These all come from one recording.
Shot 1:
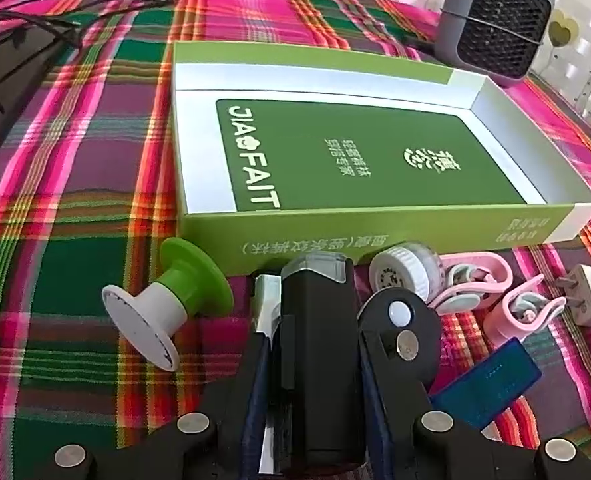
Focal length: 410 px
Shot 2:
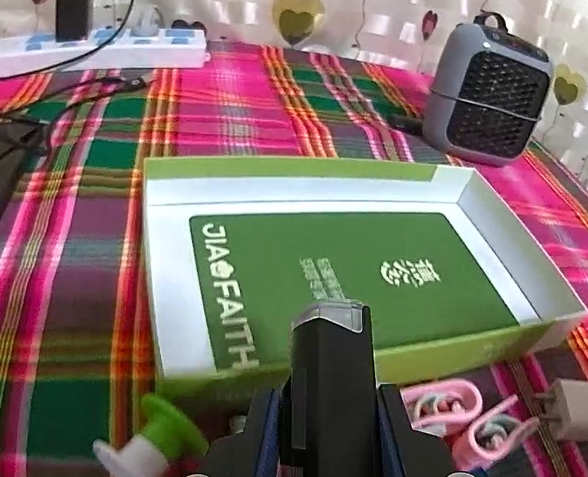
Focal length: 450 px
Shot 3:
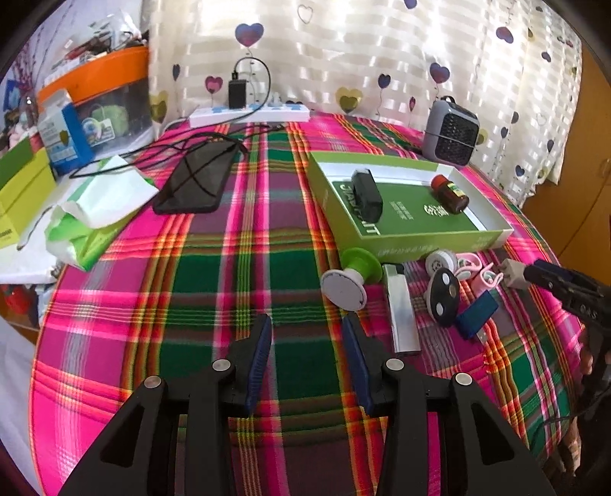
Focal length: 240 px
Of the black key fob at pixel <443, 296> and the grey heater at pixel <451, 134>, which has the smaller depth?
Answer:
Between the grey heater at pixel <451, 134> and the black key fob at pixel <443, 296>, the nearer to the camera turns out to be the black key fob.
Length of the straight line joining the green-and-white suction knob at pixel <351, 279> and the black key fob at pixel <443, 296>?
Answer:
The straight-line distance between the green-and-white suction knob at pixel <351, 279> and the black key fob at pixel <443, 296> is 8.0 cm.
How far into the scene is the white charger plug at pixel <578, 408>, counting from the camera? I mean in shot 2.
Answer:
Along the camera's viewing axis, the white charger plug at pixel <578, 408> is 18.8 cm out.
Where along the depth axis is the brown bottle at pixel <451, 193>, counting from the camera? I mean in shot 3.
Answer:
Measured from the camera, the brown bottle at pixel <451, 193> is 25.1 cm away.
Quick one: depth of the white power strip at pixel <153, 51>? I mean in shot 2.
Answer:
The range from the camera to the white power strip at pixel <153, 51> is 43.0 cm.
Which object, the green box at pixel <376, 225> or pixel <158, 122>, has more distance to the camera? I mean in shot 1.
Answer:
Measured from the camera, the farther of the green box at pixel <376, 225> and pixel <158, 122> is pixel <158, 122>.
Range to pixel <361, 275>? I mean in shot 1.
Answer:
The camera sees pixel <361, 275> at a depth of 17.2 cm.
